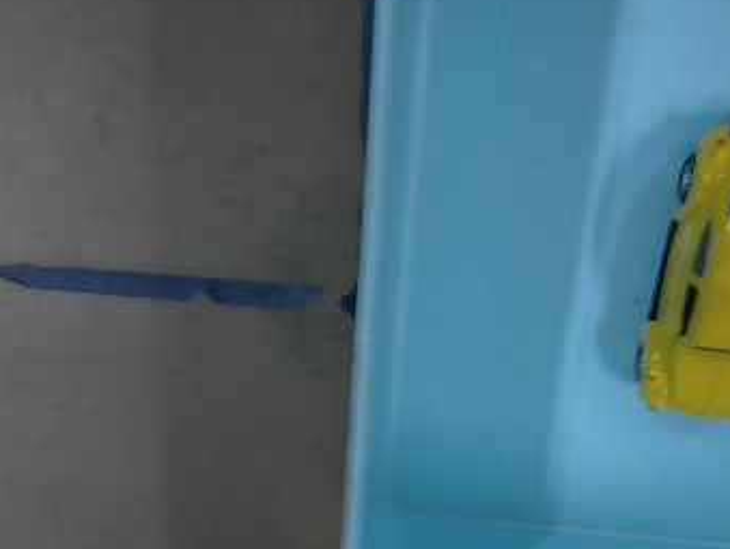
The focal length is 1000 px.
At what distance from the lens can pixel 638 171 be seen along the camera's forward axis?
0.34 m

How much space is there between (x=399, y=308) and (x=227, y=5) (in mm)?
119

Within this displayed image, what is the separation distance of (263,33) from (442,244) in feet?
0.31

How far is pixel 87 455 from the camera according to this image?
1.325 feet

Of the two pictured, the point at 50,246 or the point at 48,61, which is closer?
the point at 48,61

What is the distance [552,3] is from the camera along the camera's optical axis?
0.32 m

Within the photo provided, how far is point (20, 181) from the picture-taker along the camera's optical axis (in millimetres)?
360

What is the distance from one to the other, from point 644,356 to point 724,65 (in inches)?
4.03

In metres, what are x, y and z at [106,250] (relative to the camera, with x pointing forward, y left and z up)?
(0.368, 0.093, 0.008)

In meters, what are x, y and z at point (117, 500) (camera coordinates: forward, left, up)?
(0.411, 0.101, -0.093)

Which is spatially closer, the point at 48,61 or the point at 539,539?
the point at 48,61

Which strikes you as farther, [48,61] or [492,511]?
[492,511]

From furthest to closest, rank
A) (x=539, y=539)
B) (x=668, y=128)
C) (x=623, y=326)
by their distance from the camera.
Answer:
(x=539, y=539), (x=623, y=326), (x=668, y=128)

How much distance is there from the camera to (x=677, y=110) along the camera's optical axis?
32.7cm

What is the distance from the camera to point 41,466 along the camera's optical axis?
40.8 centimetres

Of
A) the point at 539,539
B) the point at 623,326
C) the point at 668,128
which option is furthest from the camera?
the point at 539,539

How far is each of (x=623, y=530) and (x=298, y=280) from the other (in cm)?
16.5

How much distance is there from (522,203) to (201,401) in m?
0.15

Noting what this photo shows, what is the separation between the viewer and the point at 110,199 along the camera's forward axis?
1.179ft

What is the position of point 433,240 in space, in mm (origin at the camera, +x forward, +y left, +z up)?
(351, -24, 12)

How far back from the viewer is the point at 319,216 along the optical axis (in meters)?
0.35

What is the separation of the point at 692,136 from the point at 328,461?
0.18 meters

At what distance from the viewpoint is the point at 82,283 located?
0.37 metres
